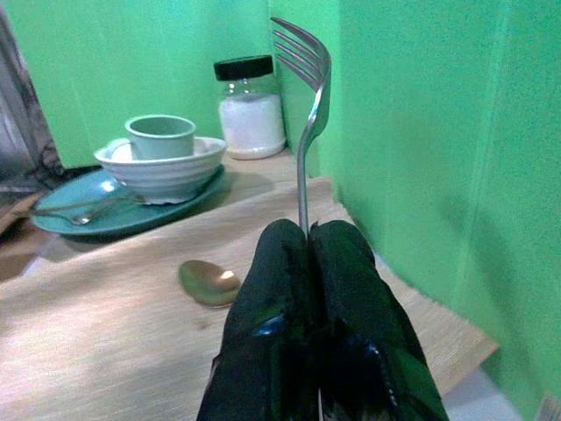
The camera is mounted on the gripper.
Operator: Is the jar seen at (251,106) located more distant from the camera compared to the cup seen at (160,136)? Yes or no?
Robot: Yes
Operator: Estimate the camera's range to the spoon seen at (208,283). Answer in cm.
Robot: Approximately 28 cm
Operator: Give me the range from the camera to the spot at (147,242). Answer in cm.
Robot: Approximately 33 cm
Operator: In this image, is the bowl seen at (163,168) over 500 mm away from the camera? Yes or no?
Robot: No
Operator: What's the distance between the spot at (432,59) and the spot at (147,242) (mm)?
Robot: Approximately 276 mm
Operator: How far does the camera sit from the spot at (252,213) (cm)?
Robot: Approximately 36 cm
